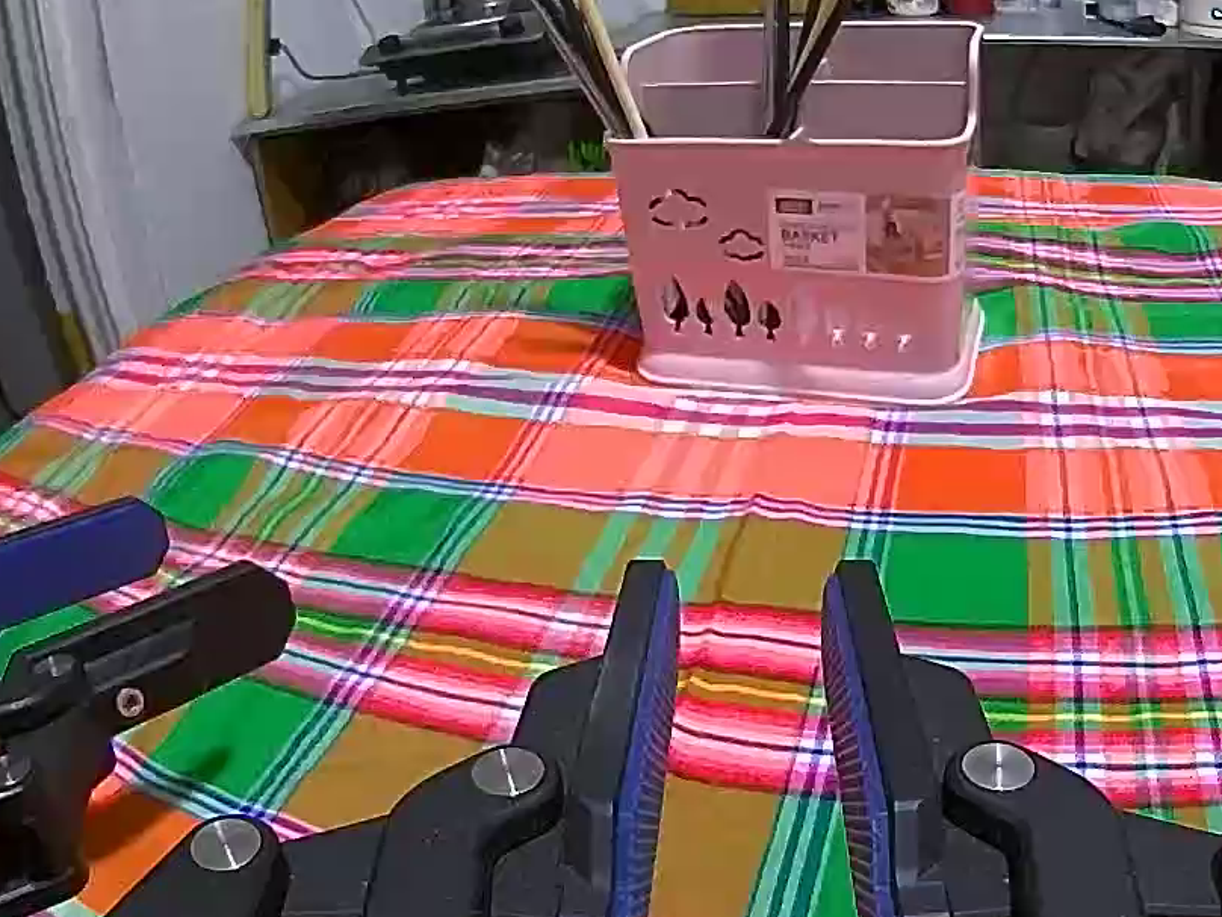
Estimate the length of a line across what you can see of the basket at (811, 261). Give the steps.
Actual span ≈ 13.9 cm
Edges: (622, 212), (965, 212)
Apparent span = 965 − 622 = 343 px
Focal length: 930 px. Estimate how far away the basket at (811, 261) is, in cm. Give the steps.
Depth = focal length × actual span / apparent span = 930 × 13.9 / 343 = 37.7 cm
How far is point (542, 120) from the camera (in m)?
1.468
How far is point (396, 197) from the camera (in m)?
0.760
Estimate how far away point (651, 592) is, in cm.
11.2
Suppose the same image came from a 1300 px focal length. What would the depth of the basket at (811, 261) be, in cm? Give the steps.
Depth = focal length × actual span / apparent span = 1300 × 13.9 / 343 = 52.7 cm
